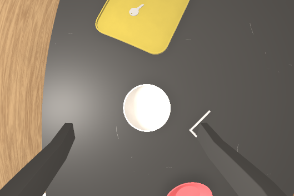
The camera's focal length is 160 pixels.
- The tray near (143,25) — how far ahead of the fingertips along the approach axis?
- 34.9 cm or so.
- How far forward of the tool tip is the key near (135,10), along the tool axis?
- 36.6 cm in the pointing direction.
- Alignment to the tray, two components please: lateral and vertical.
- You'd go 3.7 cm to the right and 8.6 cm up.
